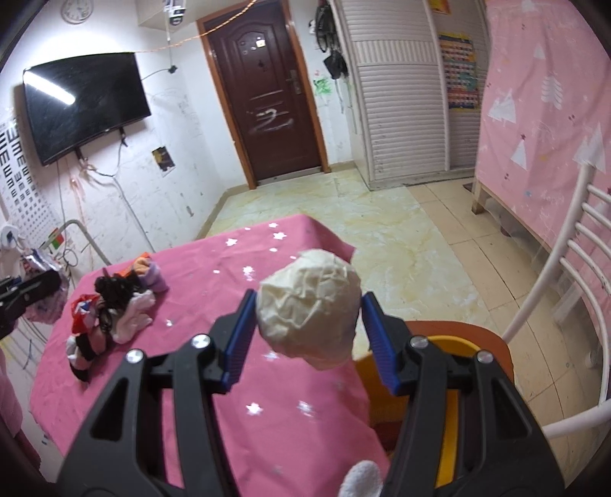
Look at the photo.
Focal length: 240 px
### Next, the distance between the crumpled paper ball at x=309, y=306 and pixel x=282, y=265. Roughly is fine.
About 18 centimeters.

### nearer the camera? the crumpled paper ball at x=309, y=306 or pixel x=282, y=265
The crumpled paper ball at x=309, y=306.

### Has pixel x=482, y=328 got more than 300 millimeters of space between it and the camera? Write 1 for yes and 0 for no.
1

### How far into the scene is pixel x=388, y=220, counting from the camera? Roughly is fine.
About 153 centimeters.

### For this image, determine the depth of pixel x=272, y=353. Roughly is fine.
About 18 centimeters.

